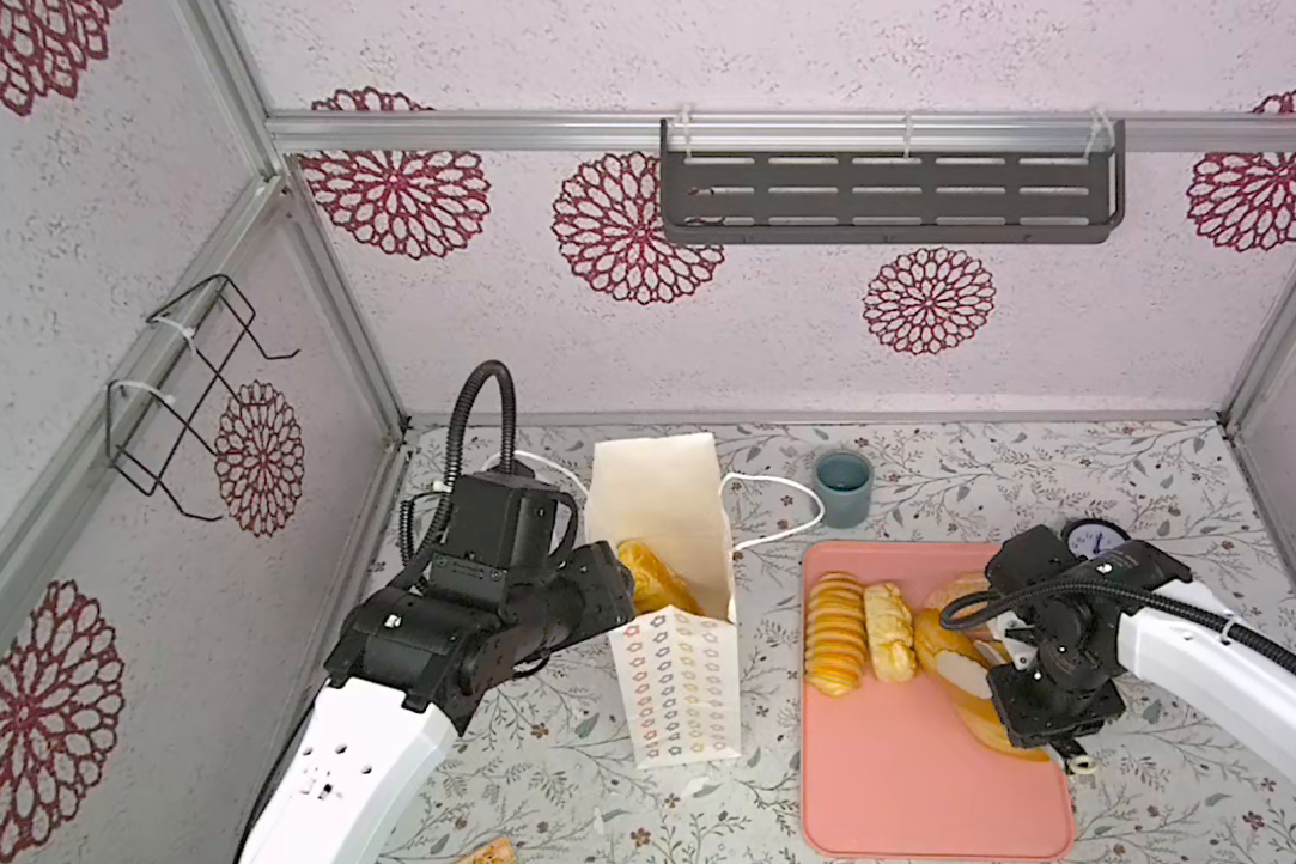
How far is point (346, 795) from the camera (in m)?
0.44
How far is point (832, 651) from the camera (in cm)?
96.7
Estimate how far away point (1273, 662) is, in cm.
52.2
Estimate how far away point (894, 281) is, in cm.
112.7
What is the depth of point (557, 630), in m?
0.63
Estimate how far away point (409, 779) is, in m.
0.45
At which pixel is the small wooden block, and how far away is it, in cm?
(497, 858), 84.6 cm
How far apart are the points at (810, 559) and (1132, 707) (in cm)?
39.6
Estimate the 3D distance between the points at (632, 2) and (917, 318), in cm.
51.3
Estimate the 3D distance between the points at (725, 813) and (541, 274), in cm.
67.5
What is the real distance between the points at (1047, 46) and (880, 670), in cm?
66.3
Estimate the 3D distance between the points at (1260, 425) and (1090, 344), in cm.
28.0
